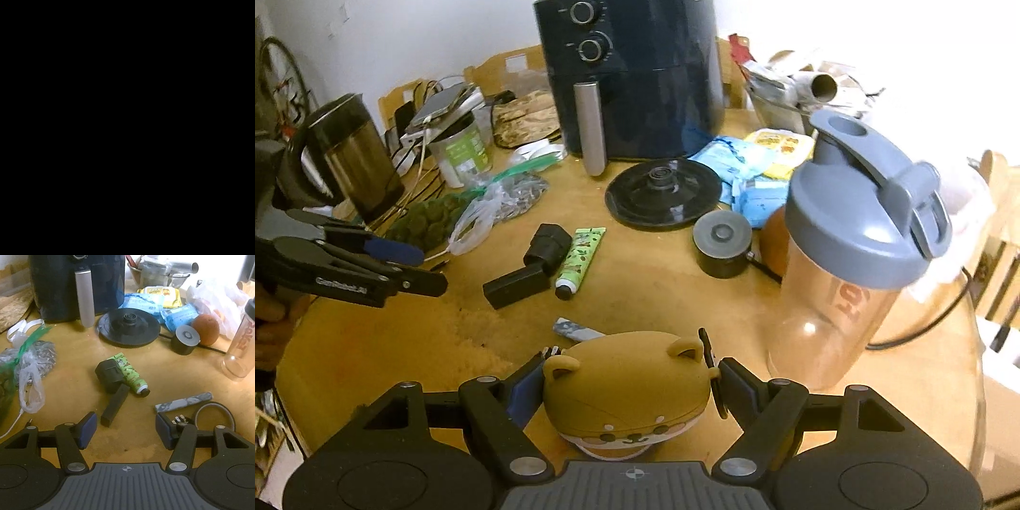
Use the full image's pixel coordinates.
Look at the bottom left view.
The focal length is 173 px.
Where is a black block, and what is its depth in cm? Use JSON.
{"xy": [115, 404], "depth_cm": 23.5}
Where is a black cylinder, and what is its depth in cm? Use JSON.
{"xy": [185, 338], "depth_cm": 31.8}
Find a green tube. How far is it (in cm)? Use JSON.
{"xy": [131, 374], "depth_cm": 27.7}
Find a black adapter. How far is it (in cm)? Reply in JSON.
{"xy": [108, 372], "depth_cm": 25.8}
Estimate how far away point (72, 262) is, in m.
0.27
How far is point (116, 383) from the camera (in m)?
0.26
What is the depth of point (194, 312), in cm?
39.0
